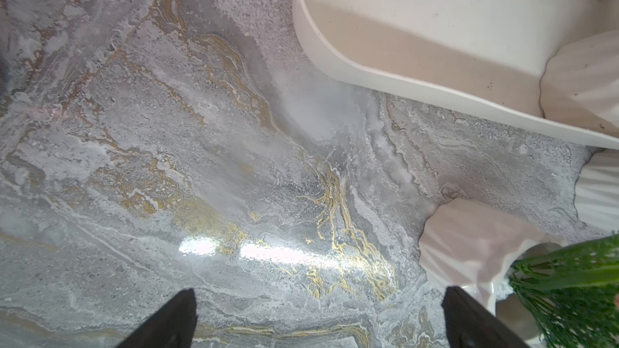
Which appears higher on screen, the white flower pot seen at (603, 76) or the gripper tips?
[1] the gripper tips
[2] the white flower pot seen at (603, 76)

[2] the white flower pot seen at (603, 76)

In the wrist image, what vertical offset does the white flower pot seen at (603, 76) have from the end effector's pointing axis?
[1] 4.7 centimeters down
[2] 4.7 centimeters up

[2] 4.7 centimeters up

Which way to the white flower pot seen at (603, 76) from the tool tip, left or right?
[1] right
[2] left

[1] right

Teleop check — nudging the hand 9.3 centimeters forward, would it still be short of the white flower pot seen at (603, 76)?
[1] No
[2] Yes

[2] Yes

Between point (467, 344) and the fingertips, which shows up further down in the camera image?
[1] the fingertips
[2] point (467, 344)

[2] point (467, 344)

